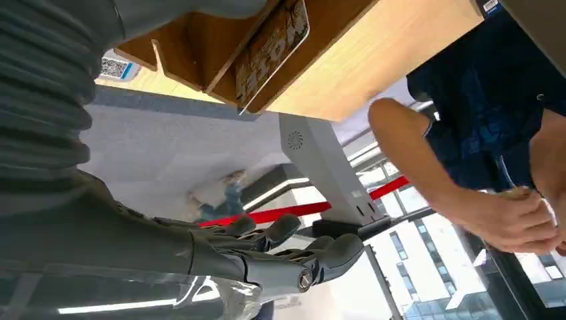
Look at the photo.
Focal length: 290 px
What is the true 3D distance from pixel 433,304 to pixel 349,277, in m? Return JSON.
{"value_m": 1.21}
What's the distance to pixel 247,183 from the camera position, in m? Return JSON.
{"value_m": 3.63}
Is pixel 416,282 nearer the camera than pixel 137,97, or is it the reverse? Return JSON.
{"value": "pixel 137,97"}
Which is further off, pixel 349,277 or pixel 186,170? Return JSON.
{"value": "pixel 349,277"}
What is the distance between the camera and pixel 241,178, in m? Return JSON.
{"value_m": 3.39}
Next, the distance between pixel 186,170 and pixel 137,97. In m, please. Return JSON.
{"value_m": 1.19}
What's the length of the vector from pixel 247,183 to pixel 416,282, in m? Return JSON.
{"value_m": 2.57}
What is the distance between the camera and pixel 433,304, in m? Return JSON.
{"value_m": 3.65}
